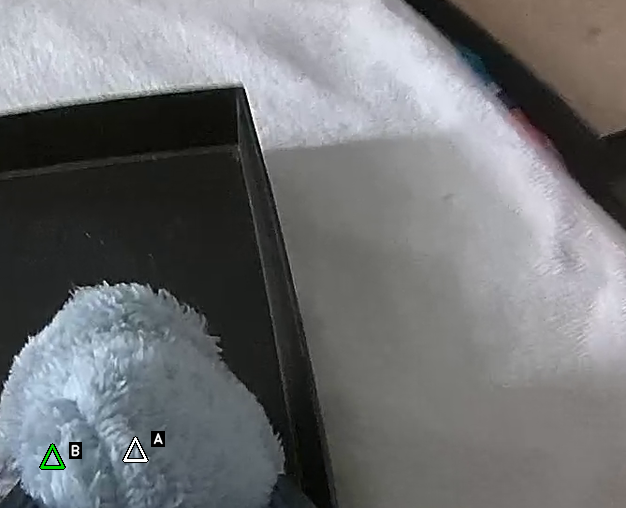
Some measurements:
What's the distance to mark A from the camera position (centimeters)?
10.9
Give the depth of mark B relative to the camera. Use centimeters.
10.8
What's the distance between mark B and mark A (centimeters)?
1.5
